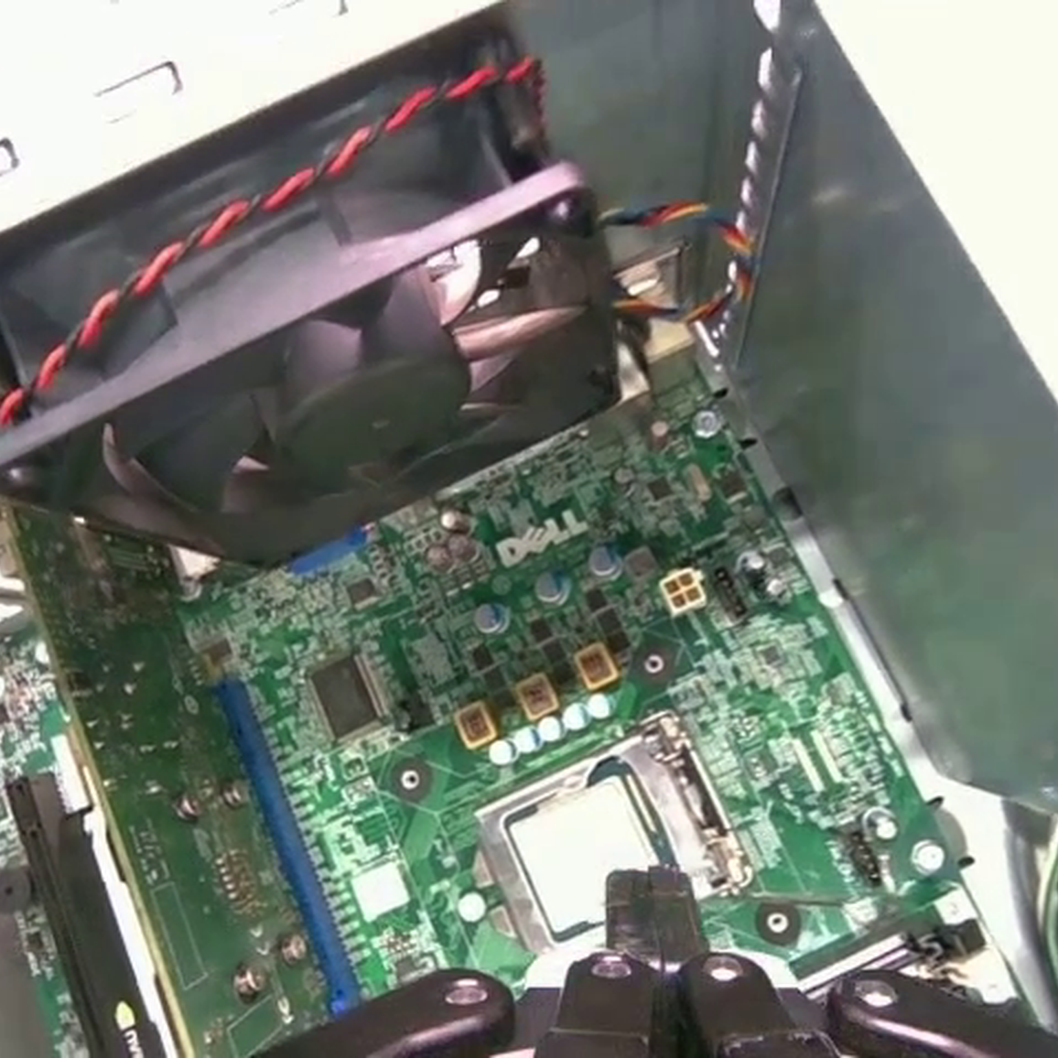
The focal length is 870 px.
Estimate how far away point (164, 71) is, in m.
0.102
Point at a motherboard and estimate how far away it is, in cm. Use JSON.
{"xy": [378, 759], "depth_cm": 23.9}
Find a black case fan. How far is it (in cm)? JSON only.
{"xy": [406, 329], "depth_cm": 14.3}
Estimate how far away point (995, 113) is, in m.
0.110
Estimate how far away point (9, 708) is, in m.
0.248
